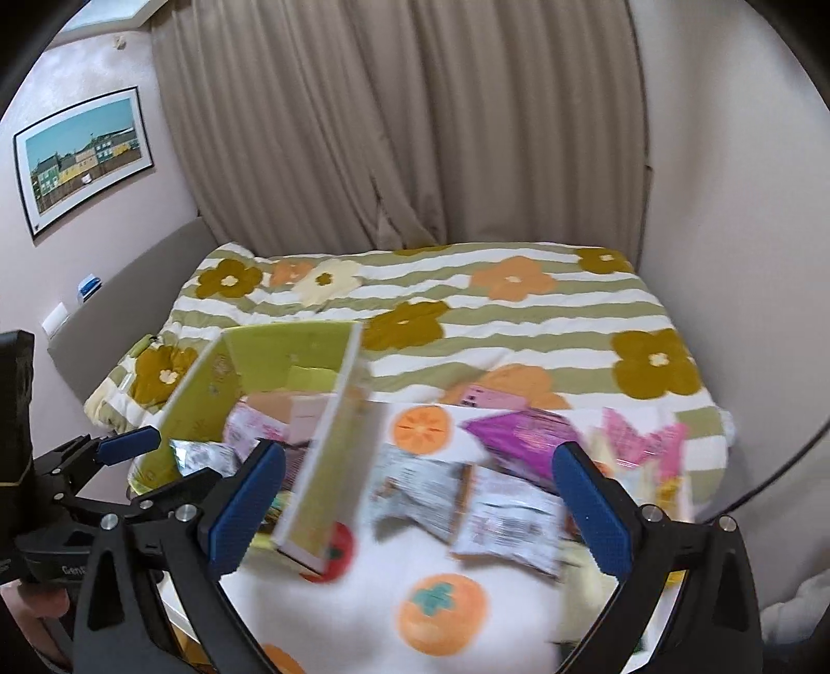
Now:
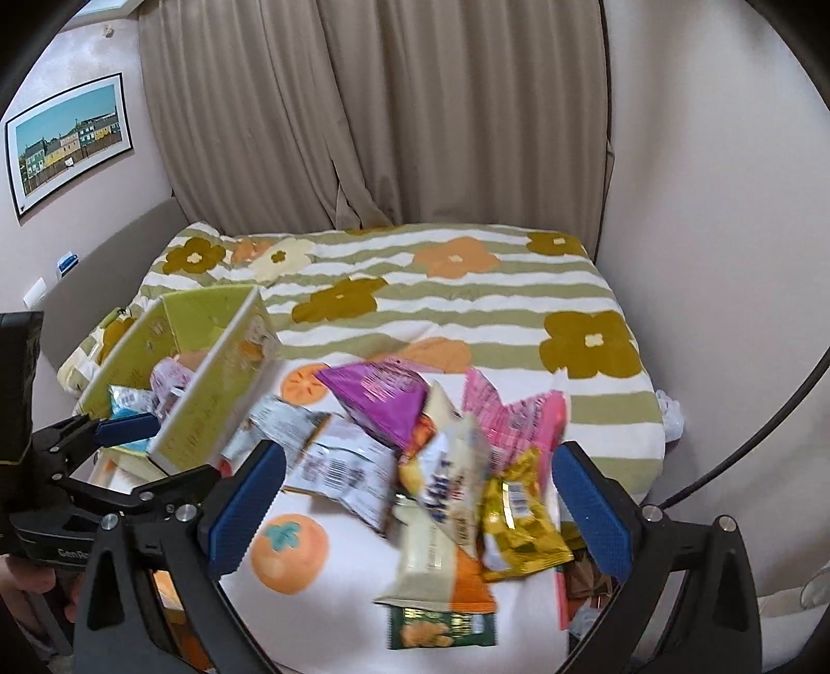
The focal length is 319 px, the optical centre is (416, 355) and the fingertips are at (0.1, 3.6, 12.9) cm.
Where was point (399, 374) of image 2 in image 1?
[554, 421]
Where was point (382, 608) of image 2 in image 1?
[549, 646]
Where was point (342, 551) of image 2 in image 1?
[504, 603]
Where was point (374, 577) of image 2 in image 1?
[543, 621]
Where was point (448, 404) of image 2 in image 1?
[613, 449]
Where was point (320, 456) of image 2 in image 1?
[488, 515]
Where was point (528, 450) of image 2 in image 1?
[669, 480]
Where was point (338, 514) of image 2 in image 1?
[494, 565]
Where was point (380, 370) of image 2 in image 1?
[532, 418]
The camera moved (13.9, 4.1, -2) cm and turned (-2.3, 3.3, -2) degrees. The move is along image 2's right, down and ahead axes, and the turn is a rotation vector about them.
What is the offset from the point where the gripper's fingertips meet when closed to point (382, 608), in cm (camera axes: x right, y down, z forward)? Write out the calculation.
In image 1: (549, 646)
Lens distortion: too large to triangulate
Estimated depth ≈ 22.7 cm
Right of the camera ≈ -3.2 cm
Down from the camera ≈ 23.7 cm
Offset = (right, down, depth) - fingertips = (-3.2, 23.7, 22.7) - (0.1, 3.6, 12.9) = (-3.3, 20.1, 9.8) cm
Would closing now pinch that exact spot? no
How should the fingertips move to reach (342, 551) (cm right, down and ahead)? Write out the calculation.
In image 1: (504, 603)
Lens distortion: too large to triangulate
Estimated depth ≈ 27.3 cm
Right of the camera ≈ -7.5 cm
Down from the camera ≈ 20.0 cm
Offset = (right, down, depth) - fingertips = (-7.5, 20.0, 27.3) - (0.1, 3.6, 12.9) = (-7.6, 16.4, 14.4) cm
Would closing now pinch that exact spot? no
